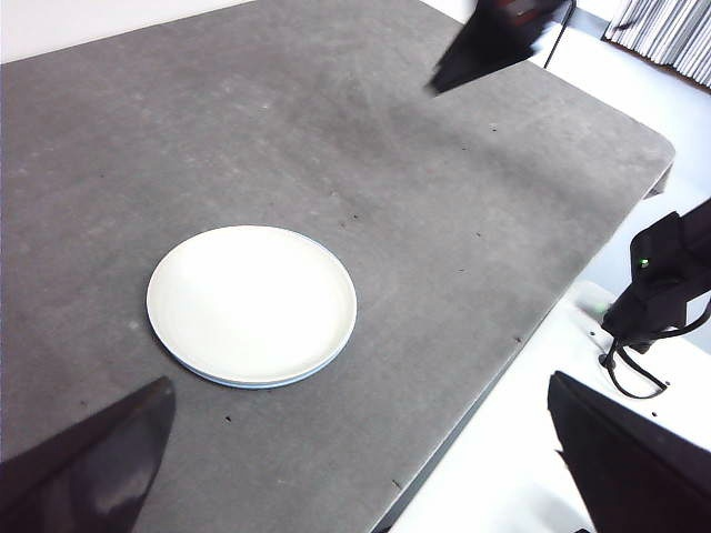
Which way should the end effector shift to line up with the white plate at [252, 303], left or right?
The white plate at [252, 303]? left.
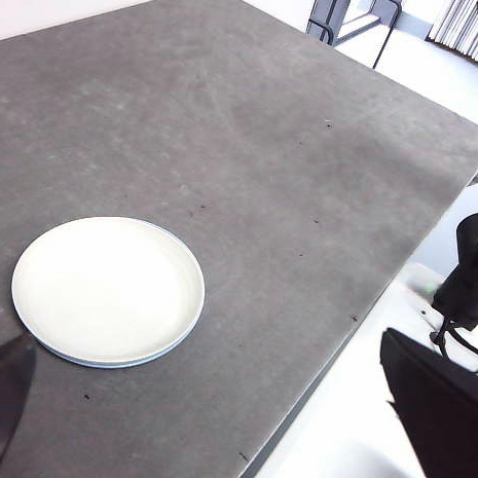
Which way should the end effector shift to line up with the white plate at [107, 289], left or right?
The white plate at [107, 289]? left.
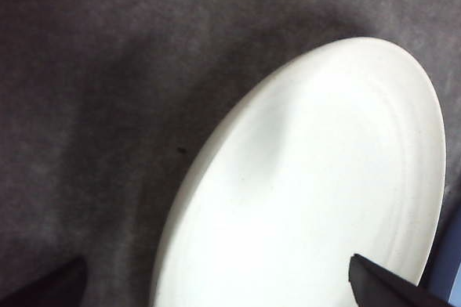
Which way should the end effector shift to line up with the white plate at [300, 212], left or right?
The white plate at [300, 212]? right.
